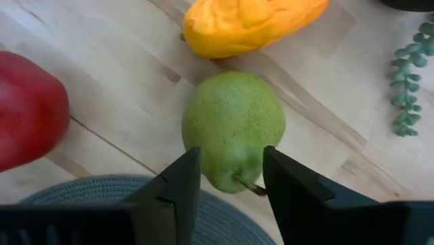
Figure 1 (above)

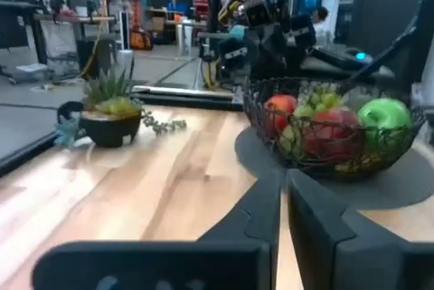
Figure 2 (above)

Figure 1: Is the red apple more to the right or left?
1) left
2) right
1)
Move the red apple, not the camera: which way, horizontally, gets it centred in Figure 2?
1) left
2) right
1)
